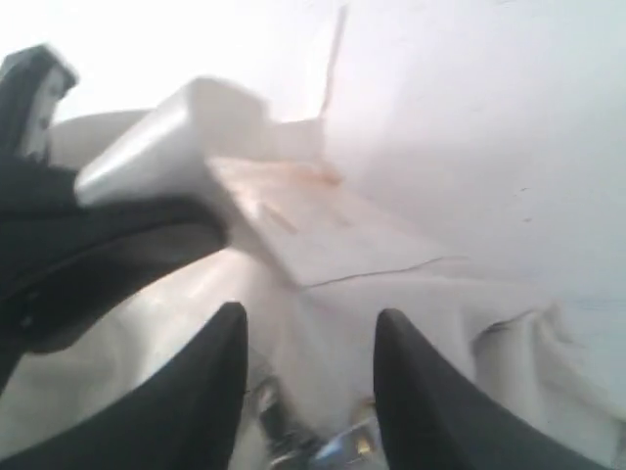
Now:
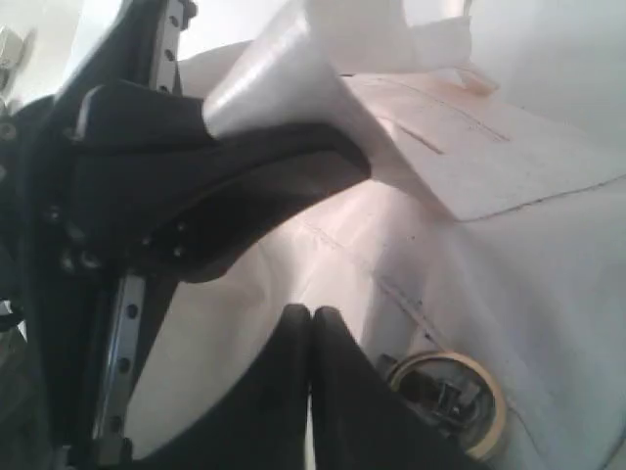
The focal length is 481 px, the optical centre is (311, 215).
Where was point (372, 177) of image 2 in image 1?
[228, 247]
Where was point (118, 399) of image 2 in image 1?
out of view
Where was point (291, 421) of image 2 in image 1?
on the gripper
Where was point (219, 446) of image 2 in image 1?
on the gripper
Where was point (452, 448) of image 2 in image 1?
on the gripper
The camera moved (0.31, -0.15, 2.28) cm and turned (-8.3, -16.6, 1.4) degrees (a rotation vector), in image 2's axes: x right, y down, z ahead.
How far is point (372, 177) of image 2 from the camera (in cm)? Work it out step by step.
Match in image 1: (228, 247)
Lens distortion: small
With the camera's turn undone = (228, 247) rotated by (8.3, 16.6, -1.4) degrees = (369, 177)
Disparity in x = 369 - 372 = -3 px, too small to triangulate
Depth by eye ≈ 13.1 cm
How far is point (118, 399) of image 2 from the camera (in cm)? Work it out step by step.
Match in image 1: out of view, so can't triangulate
Depth by eye ≈ 13.0 cm
